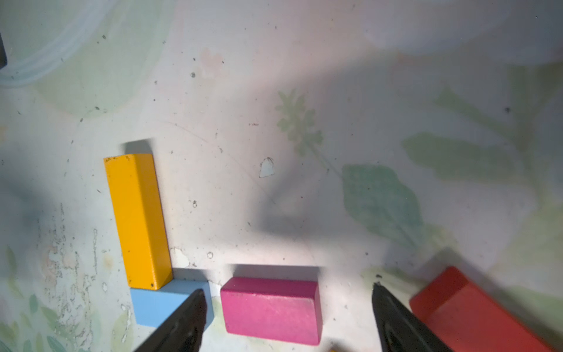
Nearer to camera: point x=505, y=62, or the magenta block seen at x=270, y=307?
Point x=505, y=62

Quick one: point x=57, y=52 or point x=240, y=290, which is farther out from the camera?
Point x=57, y=52

What is the direct line distance between the magenta block seen at x=270, y=307 and point x=454, y=18?
159 mm

How far does point x=204, y=214 lie from the point of view of this shot?
137 mm

Give me the depth of point x=454, y=53.
86 mm

